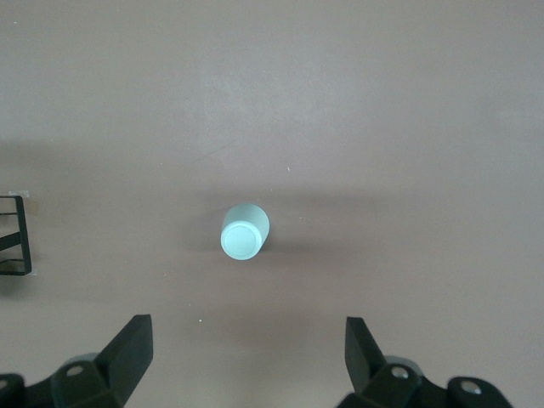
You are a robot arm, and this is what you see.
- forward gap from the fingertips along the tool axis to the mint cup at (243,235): 284 mm
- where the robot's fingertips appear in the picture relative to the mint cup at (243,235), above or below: below
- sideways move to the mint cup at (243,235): 28 mm left
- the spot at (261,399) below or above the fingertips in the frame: below
